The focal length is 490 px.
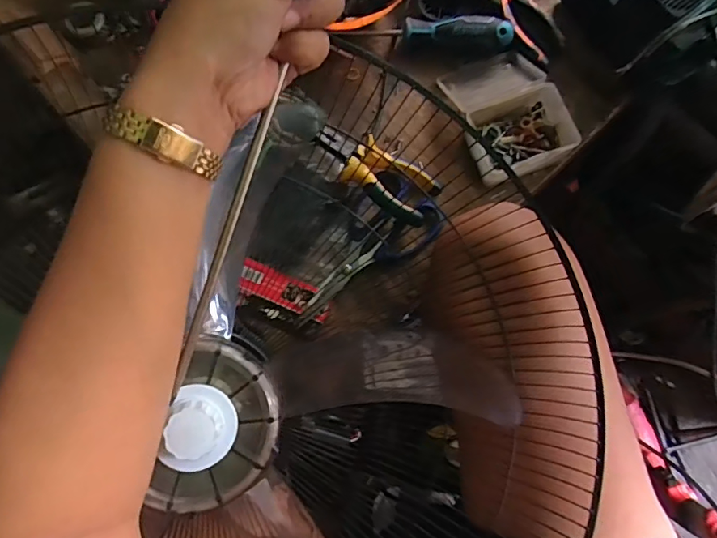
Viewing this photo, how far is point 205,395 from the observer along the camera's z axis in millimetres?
307

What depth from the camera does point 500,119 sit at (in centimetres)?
50.7

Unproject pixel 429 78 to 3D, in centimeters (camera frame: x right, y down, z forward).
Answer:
(7.5, -20.0, 51.9)

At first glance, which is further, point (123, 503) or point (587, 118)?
point (587, 118)

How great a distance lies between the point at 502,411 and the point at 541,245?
131mm

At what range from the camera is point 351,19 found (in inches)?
20.11

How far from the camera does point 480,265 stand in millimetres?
392

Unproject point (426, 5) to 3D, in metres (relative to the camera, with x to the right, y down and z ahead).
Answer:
(0.071, -0.279, 0.520)

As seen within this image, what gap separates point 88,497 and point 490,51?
0.51 meters

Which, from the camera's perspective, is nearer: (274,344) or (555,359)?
(555,359)

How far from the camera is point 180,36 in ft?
0.68

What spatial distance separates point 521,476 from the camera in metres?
0.38

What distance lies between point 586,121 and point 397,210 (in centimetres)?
24.1

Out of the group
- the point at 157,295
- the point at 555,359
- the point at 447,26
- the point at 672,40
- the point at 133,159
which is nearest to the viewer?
the point at 133,159

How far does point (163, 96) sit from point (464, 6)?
42.2 centimetres

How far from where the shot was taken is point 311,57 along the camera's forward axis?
0.826 feet

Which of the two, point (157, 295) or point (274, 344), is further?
point (274, 344)

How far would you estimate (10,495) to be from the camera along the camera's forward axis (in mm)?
219

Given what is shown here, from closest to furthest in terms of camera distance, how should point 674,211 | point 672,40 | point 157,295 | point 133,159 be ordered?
1. point 133,159
2. point 157,295
3. point 672,40
4. point 674,211

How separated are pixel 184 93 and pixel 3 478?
18.8cm

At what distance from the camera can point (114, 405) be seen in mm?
233

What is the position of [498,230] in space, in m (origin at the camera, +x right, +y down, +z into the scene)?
(0.108, -0.030, 0.380)

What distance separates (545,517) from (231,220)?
311mm
